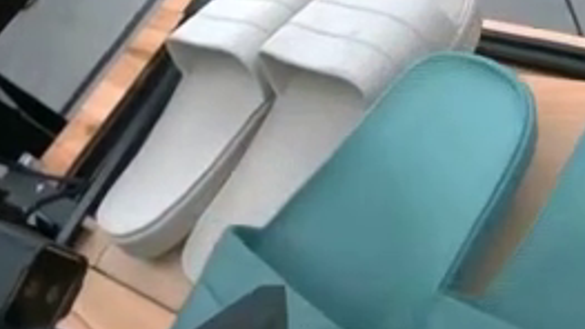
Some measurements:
what is distance of the point at (288, 201) to the camera
Answer in a sentence.
Answer: The depth is 38.1 cm.
what is distance of the point at (581, 7) to the camera
Answer in a sentence.
Answer: The depth is 170.8 cm.
what is distance of the point at (167, 232) to the camera
Answer in a sentence.
Answer: The depth is 45.3 cm.
what is distance of the point at (323, 136) to the camera
Answer in a sentence.
Answer: The depth is 41.1 cm.
what is distance of the point at (445, 125) to the camera
Answer in a sentence.
Answer: The depth is 35.9 cm.
